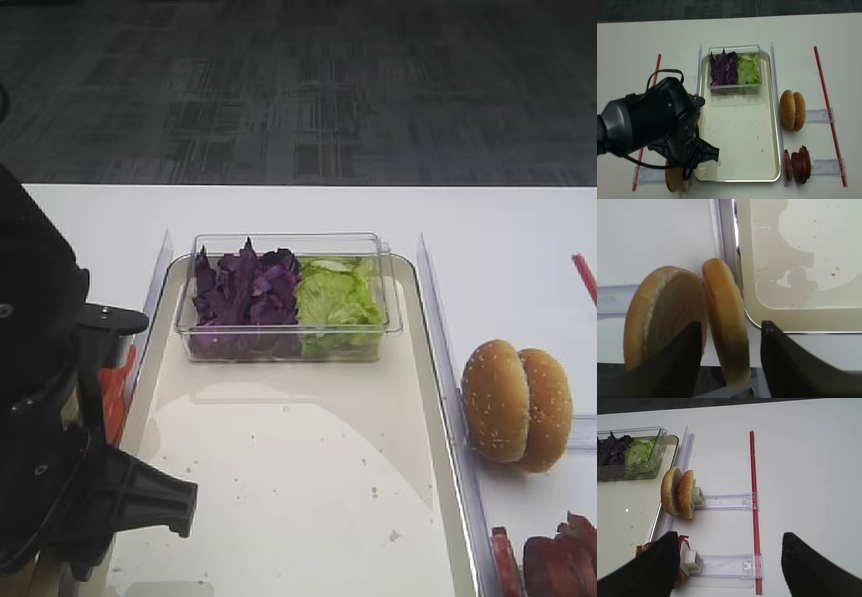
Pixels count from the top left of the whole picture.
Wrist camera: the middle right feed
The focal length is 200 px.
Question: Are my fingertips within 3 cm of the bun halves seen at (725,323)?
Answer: Yes

